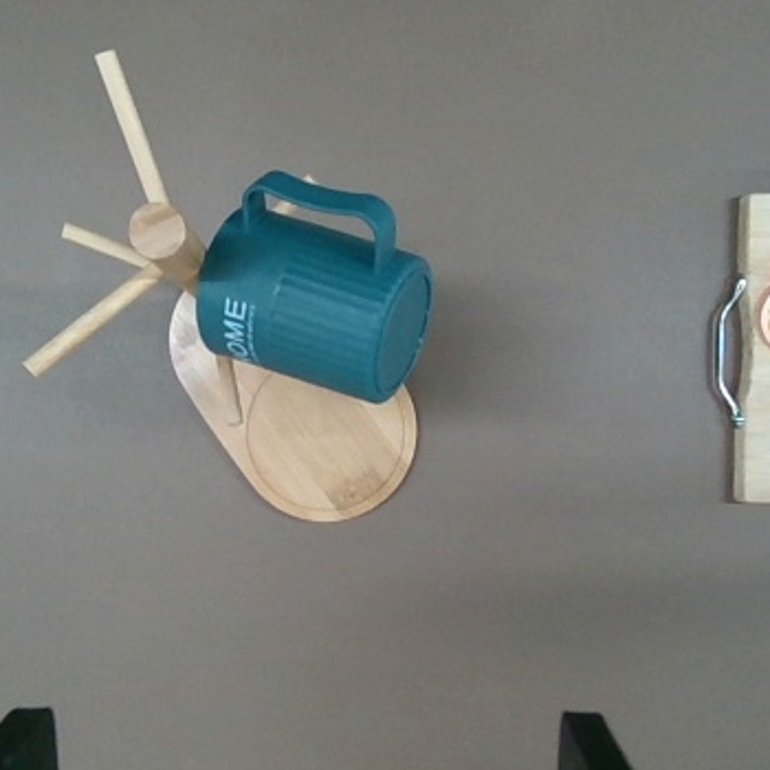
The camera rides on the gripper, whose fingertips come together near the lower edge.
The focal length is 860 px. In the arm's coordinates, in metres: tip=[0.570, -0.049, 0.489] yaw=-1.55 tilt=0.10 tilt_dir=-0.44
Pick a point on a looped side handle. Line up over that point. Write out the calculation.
Looped side handle: pixel (361, 205)
Spot straight below the gripper: (322, 521)
Offset right in the image ~ 0.024 m
Offset up in the image ~ 0.169 m
Image right, in the arm's axes = (cos(yaw), sin(yaw)) = (cos(-1.55), sin(-1.55)) = (0.021, -1.000)
Image up, in the arm's axes = (-sin(yaw), cos(yaw)) = (1.000, 0.021)
Move = offset right * image right + offset up * image up = 0.024 * (0.021, -1.000) + 0.169 * (1.000, 0.021) = (0.170, -0.020) m
Target = tip + move = (0.570, -0.049) + (0.170, -0.020) = (0.740, -0.069) m
Distance to move = sqrt(0.170**2 + (-0.020)**2) = 0.171 m
Already lined up (within 0.02 m)? 0.171 >= 0.02, so no
